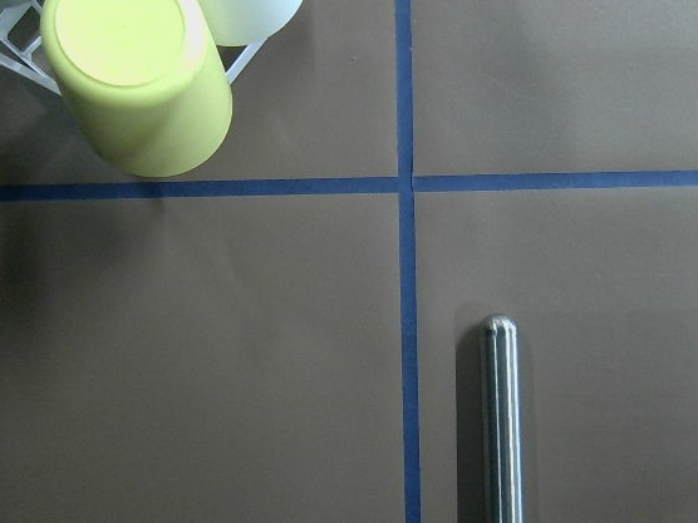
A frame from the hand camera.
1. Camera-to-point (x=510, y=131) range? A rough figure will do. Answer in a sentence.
Point (x=510, y=131) sits about 36 centimeters away.
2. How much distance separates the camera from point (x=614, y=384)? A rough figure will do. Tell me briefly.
Around 36 centimeters.
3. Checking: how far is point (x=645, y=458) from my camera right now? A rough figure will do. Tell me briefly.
Approximately 36 centimeters.
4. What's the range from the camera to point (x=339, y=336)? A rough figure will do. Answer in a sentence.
That's 36 centimeters.
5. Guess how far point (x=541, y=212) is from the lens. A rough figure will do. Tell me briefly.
Around 36 centimeters.
